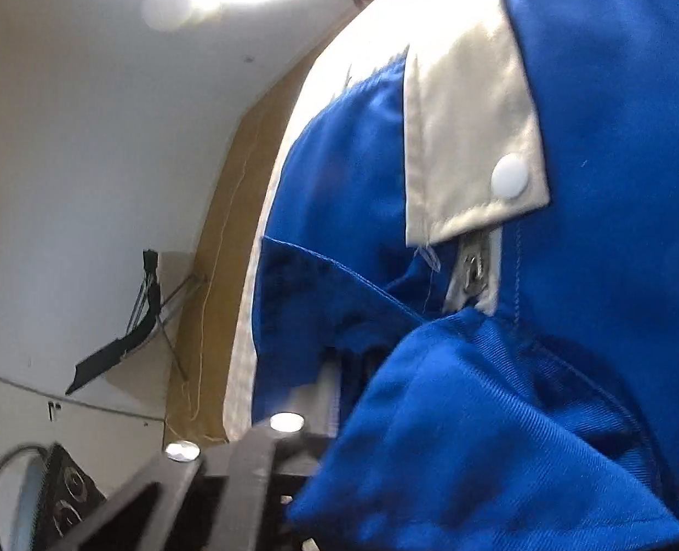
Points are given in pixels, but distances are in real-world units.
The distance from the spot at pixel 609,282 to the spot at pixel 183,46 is 7.7 feet.
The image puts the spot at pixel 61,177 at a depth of 5.1 feet.
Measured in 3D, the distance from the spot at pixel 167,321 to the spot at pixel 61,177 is 4.1 feet.
